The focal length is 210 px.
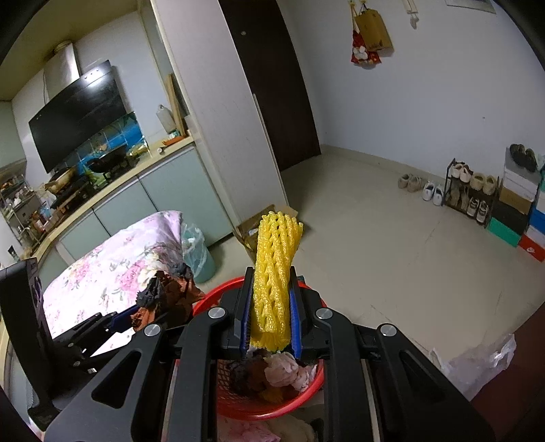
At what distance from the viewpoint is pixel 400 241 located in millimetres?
1025

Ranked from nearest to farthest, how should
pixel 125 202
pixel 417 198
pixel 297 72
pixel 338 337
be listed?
pixel 338 337 < pixel 125 202 < pixel 417 198 < pixel 297 72

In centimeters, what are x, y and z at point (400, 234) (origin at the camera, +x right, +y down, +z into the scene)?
(76.0, 6.4, 106.2)

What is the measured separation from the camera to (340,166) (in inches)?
75.43

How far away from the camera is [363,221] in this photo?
1.241 metres

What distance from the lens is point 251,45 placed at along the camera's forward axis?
4.652 feet

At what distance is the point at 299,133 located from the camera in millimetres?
2091

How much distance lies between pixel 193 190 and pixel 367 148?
158.8 cm

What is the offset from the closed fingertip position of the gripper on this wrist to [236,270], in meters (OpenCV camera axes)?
(-0.207, 0.247, 1.102)

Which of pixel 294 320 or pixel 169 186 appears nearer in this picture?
pixel 294 320

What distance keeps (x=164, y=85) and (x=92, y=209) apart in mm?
1082

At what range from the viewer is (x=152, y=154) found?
1.105 meters

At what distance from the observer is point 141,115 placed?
1.245 metres

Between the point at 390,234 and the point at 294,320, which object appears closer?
the point at 294,320

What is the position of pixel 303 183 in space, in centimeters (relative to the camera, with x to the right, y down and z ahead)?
(29.5, -36.3, 184.6)

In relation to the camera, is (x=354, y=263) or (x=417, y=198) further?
(x=417, y=198)

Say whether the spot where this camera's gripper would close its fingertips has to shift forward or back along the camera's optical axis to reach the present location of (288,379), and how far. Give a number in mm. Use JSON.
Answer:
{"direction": "forward", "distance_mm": 97}

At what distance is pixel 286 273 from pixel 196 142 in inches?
44.06

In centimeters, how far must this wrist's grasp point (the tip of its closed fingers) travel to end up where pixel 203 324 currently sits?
6.6

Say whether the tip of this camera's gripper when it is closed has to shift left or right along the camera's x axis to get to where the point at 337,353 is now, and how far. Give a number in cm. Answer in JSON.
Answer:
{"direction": "right", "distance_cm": 2.0}

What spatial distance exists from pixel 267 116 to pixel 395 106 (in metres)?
1.181

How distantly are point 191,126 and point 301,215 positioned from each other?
93.8cm

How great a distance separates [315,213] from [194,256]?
854mm

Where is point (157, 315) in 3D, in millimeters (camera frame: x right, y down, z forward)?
(-90, 73, 139)

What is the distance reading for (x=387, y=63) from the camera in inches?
40.35

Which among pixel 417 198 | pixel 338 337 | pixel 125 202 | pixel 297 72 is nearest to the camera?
pixel 338 337

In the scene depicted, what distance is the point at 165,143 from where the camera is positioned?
3.605 ft
